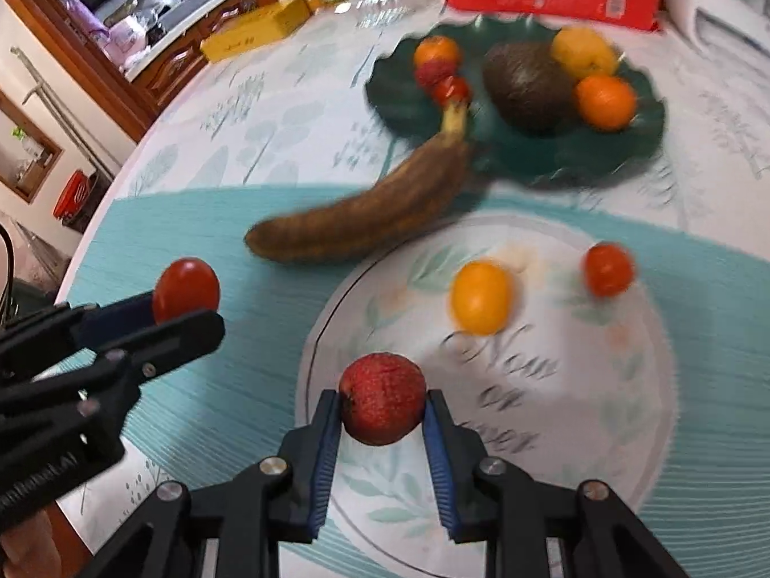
Input: Horizontally, relative to the yellow fruit at <479, 296>, is the dark green leaf dish at <624, 144> left or right in the picture?
(A) right (B) left
Output: (A) right
Input: vertically in the picture, does the red lychee go down or up to reach the small tomato at <607, 270>?
(A) up (B) down
Output: (A) up
Input: To get to the dark green leaf dish at <624, 144>, which way along the depth axis does the red lychee move, closer to the camera or farther from it?
(A) closer (B) farther
Output: (B) farther
